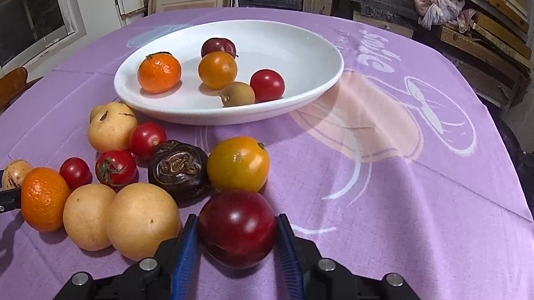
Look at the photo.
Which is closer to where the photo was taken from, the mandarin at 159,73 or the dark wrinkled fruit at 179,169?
The dark wrinkled fruit is nearer the lens.
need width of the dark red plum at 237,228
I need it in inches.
Just about 1.4 in.
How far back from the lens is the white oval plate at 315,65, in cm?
Depth: 24.2 cm.
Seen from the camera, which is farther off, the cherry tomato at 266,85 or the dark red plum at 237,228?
The more distant is the cherry tomato.
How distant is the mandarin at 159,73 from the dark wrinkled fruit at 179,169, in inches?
Around 4.7 in.
